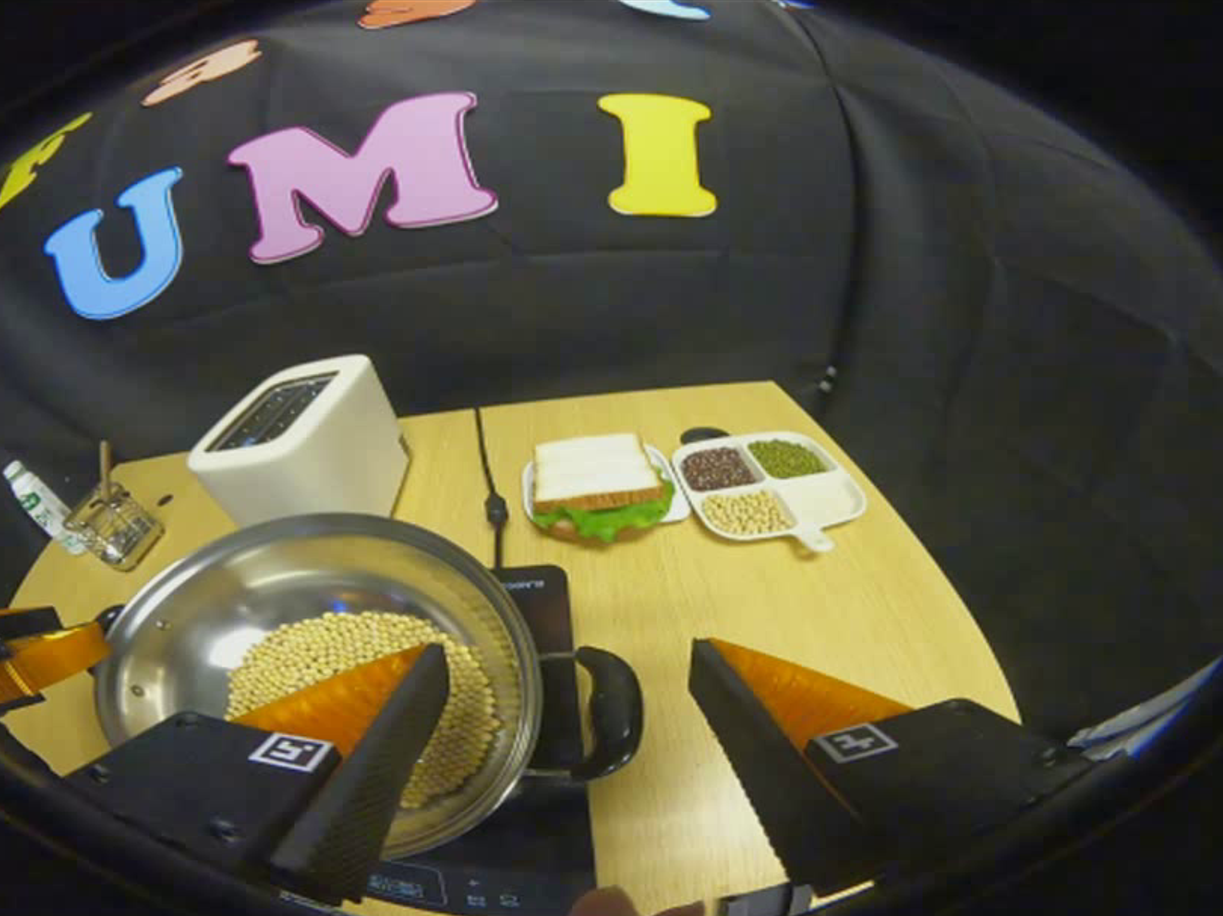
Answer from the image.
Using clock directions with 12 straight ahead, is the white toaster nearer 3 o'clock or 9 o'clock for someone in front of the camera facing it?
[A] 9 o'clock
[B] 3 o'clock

B

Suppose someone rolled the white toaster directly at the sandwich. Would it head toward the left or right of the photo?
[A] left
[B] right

B

